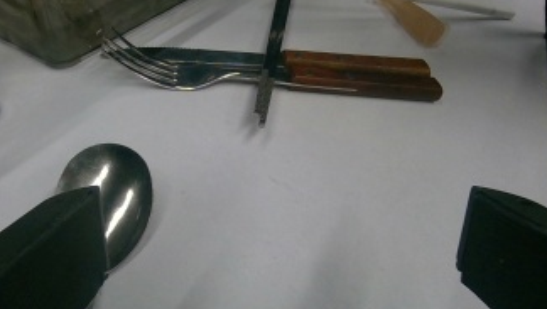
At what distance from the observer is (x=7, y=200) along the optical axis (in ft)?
0.449

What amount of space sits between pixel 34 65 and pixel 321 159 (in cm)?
16.5

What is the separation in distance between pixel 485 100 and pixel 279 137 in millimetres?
154

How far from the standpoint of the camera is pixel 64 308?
6.7cm

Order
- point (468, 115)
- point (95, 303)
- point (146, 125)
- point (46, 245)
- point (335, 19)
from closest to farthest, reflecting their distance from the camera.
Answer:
point (46, 245) < point (95, 303) < point (146, 125) < point (468, 115) < point (335, 19)

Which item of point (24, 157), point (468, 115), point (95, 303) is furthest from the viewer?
point (468, 115)

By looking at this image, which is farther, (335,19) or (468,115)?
(335,19)

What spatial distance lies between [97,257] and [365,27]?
0.276 meters

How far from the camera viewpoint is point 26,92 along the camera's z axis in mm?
180

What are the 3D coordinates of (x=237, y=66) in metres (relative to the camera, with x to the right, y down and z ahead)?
(-0.022, -0.052, 0.219)

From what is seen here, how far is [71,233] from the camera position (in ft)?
0.224

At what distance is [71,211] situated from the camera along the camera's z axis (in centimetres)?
6.9

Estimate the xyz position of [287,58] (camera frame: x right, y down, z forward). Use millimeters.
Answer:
(8, -58, 227)

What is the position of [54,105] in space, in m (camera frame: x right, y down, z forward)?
(-0.110, -0.025, 0.177)

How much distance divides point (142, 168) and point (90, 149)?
0.022 m

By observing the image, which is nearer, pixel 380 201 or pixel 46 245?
pixel 46 245

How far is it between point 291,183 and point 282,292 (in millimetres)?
54

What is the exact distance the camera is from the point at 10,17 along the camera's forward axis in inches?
7.31

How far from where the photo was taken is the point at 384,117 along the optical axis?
221mm

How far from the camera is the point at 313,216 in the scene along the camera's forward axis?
16.1 cm

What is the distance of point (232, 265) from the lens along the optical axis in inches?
5.43

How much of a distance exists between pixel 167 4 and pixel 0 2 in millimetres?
101
